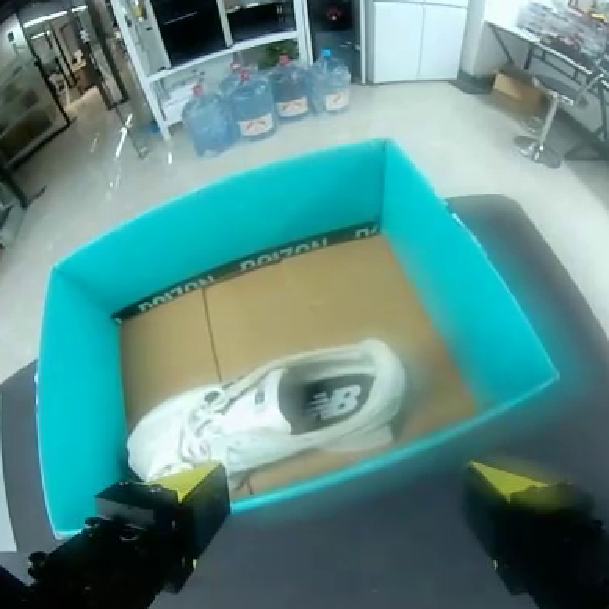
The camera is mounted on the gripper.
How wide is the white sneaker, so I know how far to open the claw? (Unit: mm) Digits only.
74

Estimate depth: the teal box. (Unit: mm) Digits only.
331

